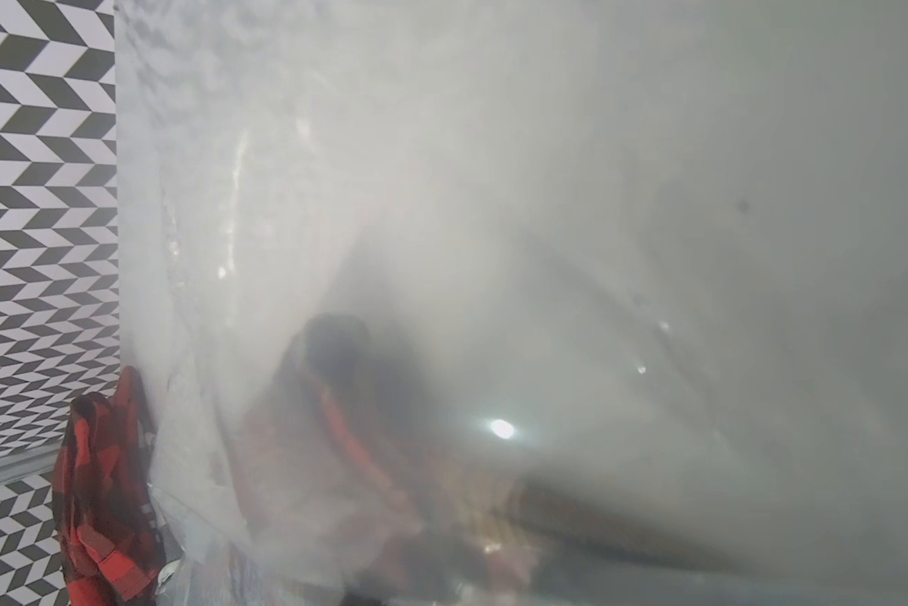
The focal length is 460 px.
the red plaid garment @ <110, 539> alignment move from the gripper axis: left: 10 inches; down: 10 inches
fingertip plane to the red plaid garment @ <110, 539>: 8 inches
